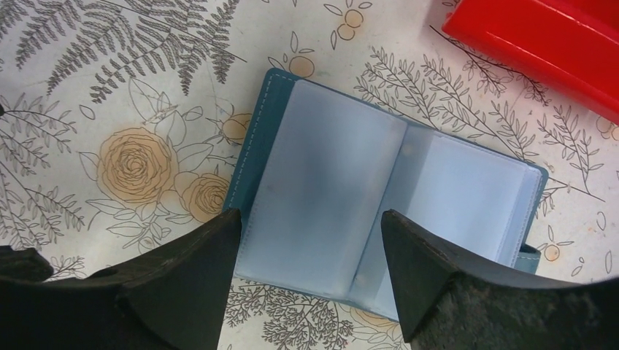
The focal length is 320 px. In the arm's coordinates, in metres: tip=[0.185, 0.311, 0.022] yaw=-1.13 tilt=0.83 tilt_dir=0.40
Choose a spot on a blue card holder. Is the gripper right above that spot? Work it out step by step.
Blue card holder: pixel (380, 197)
Where the gripper would land: (310, 216)
Gap right in the image: about 0.036 m
Gap up in the image: about 0.008 m
Image right, in the arm's axes = (cos(yaw), sin(yaw)) = (cos(-1.13), sin(-1.13)) = (0.427, -0.904)
Image up, in the arm's axes = (-sin(yaw), cos(yaw)) = (0.904, 0.427)
Move = gap right * image right + gap up * image up = 0.036 * (0.427, -0.904) + 0.008 * (0.904, 0.427) = (0.023, -0.029) m
New position = tip + move = (0.185, 0.311) + (0.023, -0.029) = (0.208, 0.282) m
Distance to move = sqrt(0.023^2 + (-0.029)^2) = 0.037 m
Lined up (within 0.02 m)? 0.037 >= 0.02, so no
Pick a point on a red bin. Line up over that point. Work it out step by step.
Red bin: pixel (541, 44)
Where the gripper would land: (310, 216)
Gap right in the image: about 0.096 m
Gap up in the image: about 0.075 m
Image right, in the arm's axes = (cos(yaw), sin(yaw)) = (cos(-1.13), sin(-1.13)) = (0.427, -0.904)
Image up, in the arm's axes = (-sin(yaw), cos(yaw)) = (0.904, 0.427)
Move = gap right * image right + gap up * image up = 0.096 * (0.427, -0.904) + 0.075 * (0.904, 0.427) = (0.109, -0.055) m
New position = tip + move = (0.185, 0.311) + (0.109, -0.055) = (0.294, 0.256) m
Distance to move = sqrt(0.109^2 + (-0.055)^2) = 0.122 m
Lined up before moving (within 0.02 m)? 0.122 >= 0.02, so no
